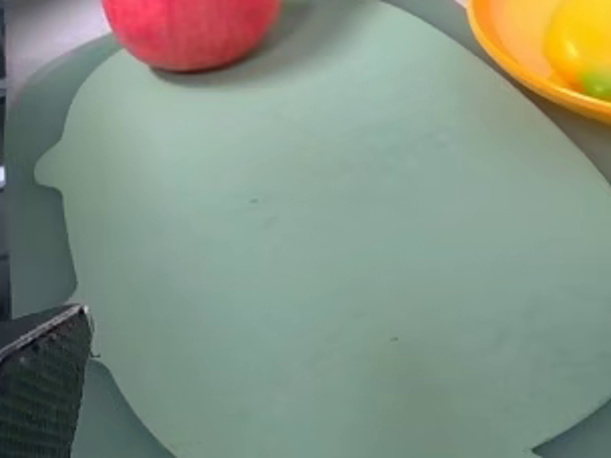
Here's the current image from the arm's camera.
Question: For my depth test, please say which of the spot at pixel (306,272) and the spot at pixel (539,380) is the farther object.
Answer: The spot at pixel (306,272)

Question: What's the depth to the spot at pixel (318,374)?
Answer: About 0.215 m

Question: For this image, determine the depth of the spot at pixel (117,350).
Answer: About 0.236 m

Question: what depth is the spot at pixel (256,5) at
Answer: About 0.335 m

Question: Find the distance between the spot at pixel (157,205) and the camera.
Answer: About 0.286 m

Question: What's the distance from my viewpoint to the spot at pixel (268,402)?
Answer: About 0.211 m

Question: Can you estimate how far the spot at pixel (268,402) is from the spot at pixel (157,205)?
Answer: About 0.103 m

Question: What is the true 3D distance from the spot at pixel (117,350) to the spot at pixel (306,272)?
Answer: About 0.062 m

